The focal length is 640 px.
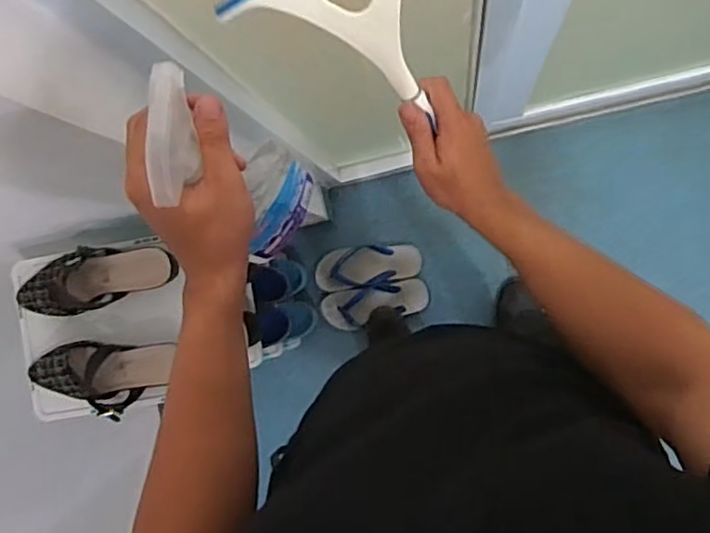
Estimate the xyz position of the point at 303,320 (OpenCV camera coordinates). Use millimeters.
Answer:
(-120, 125, 1481)

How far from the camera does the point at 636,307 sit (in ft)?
1.481

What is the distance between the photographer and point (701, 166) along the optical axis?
4.502 ft

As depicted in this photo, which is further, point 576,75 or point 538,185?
point 576,75

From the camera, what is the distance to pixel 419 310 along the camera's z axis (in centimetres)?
143.5

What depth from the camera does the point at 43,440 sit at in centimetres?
100.9

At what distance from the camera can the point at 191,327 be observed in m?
0.439

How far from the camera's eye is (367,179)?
4.858 feet

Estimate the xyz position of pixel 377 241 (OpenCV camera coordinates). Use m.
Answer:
(0.052, -0.058, 1.498)

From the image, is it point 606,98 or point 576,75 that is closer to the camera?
point 606,98

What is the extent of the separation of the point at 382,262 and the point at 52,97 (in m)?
1.037

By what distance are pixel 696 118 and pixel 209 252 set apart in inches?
50.25

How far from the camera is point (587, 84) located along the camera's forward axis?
1.870 meters

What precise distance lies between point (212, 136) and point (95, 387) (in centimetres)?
57.5

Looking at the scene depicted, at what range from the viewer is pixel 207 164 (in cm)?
41.9

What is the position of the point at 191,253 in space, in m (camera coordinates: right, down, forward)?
(-0.108, -0.008, 0.426)

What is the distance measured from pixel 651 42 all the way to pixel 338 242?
1.052 m

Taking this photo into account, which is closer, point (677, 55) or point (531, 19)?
point (531, 19)

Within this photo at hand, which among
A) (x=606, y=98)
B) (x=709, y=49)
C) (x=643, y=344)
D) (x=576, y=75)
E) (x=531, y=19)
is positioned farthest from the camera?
(x=576, y=75)

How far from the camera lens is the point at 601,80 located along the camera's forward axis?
185.1 centimetres

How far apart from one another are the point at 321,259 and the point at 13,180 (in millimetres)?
707

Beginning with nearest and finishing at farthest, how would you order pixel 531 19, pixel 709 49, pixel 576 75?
pixel 531 19 < pixel 709 49 < pixel 576 75

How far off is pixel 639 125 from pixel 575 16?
1.967 ft
